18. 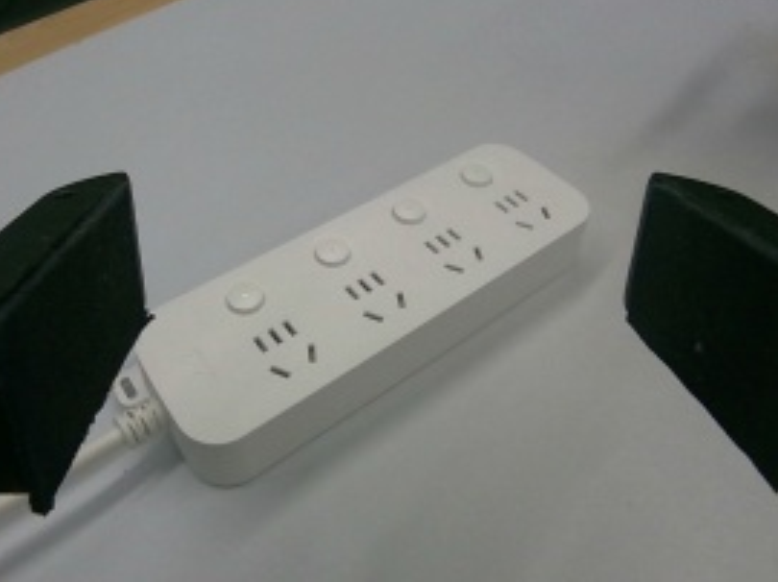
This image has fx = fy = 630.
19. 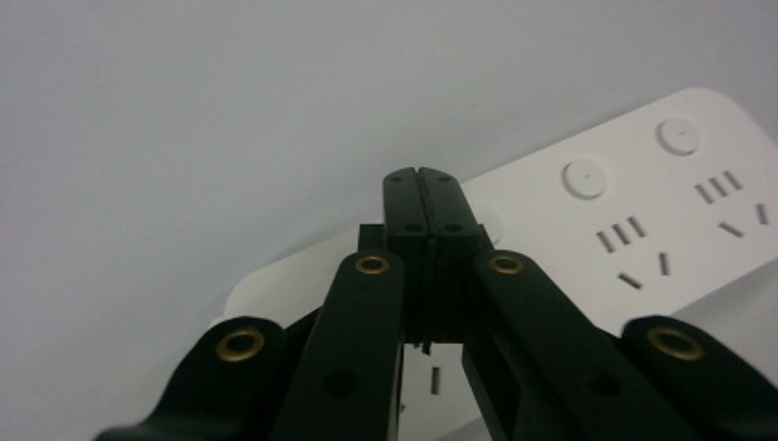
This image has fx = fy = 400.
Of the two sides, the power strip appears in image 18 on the left.
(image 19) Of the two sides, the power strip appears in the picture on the right.
